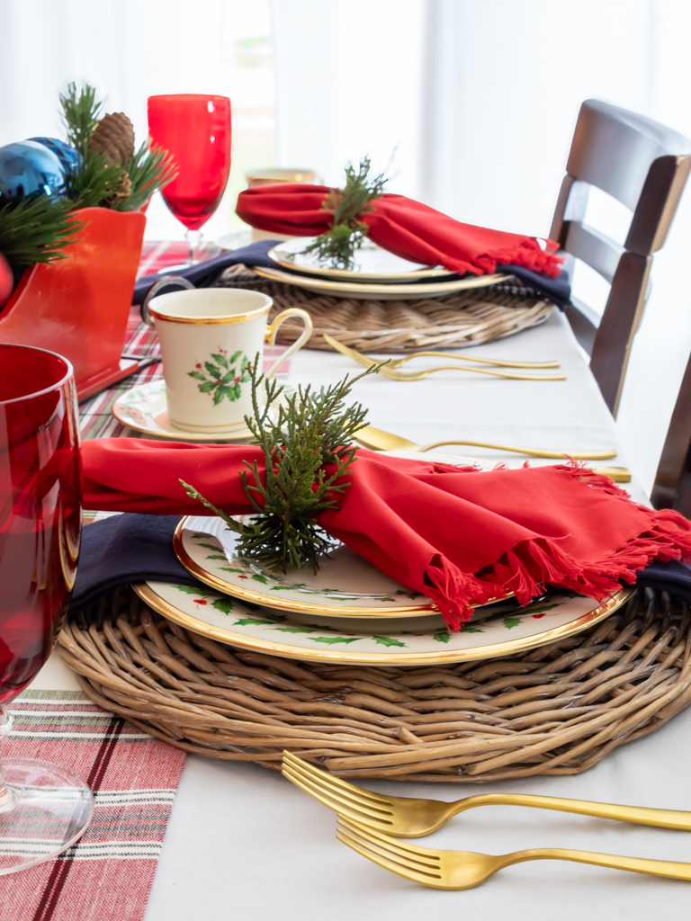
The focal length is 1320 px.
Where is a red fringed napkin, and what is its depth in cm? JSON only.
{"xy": [399, 229], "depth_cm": 130.2}
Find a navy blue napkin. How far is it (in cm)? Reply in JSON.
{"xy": [261, 258], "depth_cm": 129.0}
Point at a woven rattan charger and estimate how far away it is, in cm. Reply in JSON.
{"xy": [401, 315], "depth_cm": 122.8}
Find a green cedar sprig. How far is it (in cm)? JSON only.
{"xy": [295, 470], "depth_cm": 77.8}
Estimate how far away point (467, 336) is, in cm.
119.1
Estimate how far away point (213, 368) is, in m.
0.97
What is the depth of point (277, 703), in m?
0.72
